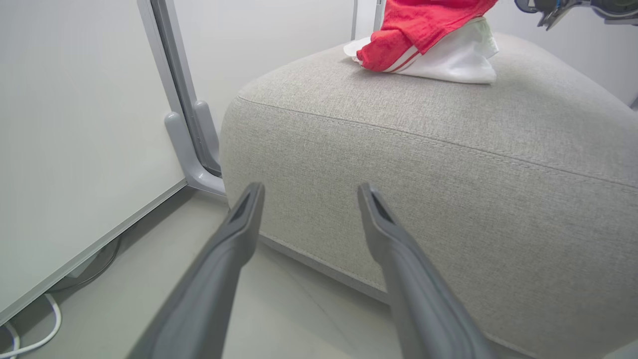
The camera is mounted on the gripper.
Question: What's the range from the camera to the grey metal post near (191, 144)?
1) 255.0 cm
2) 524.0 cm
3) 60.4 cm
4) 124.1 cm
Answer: 3

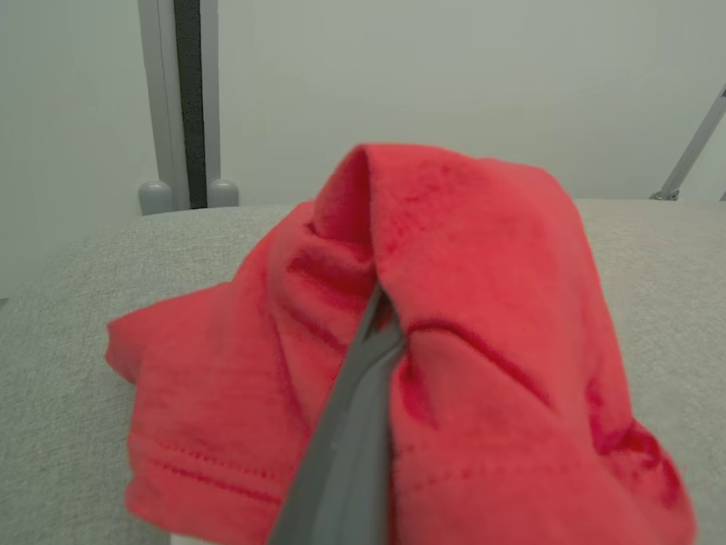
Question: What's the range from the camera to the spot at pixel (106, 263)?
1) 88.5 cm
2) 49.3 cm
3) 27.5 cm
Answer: 3

